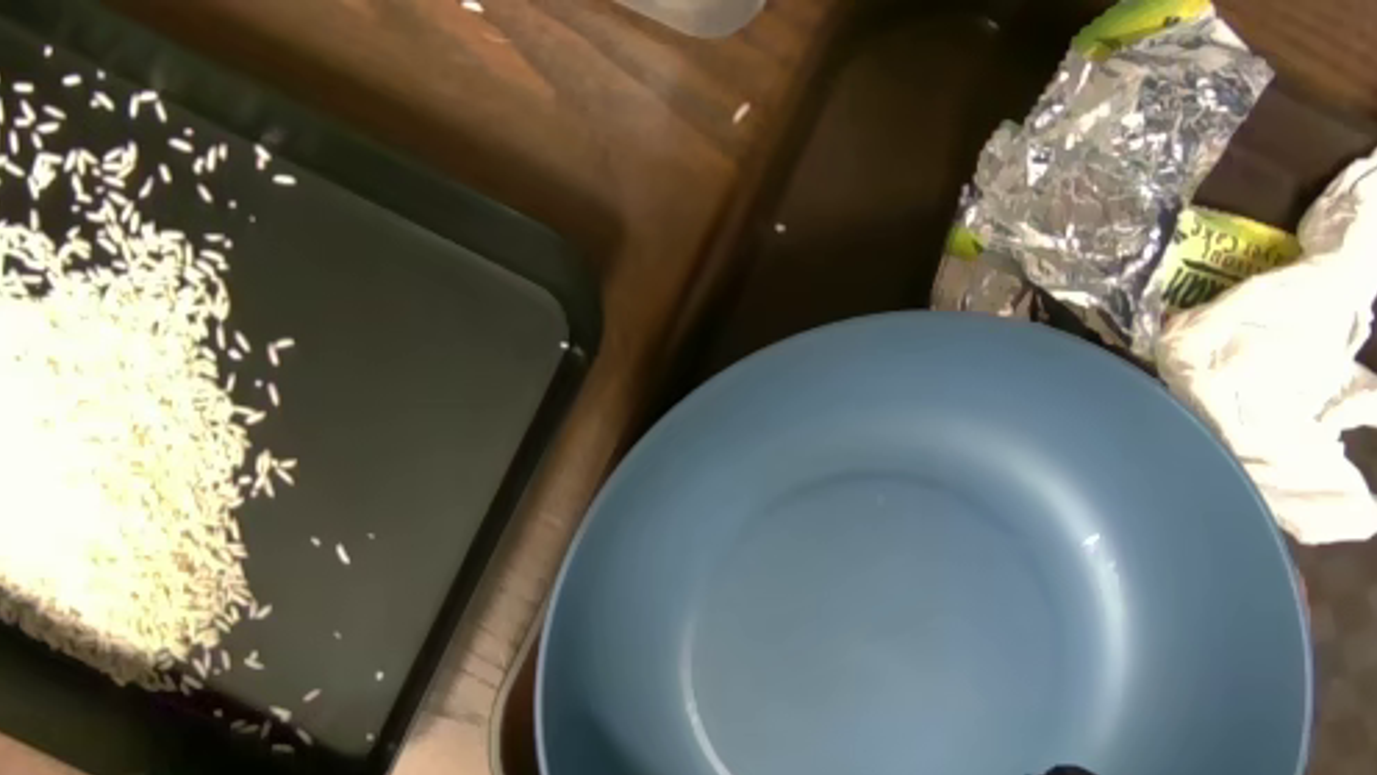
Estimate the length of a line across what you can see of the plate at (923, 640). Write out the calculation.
Actual size ~ 19.8 cm
Edges: (539, 655), (1311, 655)
Apparent size = 1311 - 539 = 772 px
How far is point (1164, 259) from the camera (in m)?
0.26
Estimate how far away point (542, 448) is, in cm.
27.5
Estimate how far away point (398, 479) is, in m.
0.28
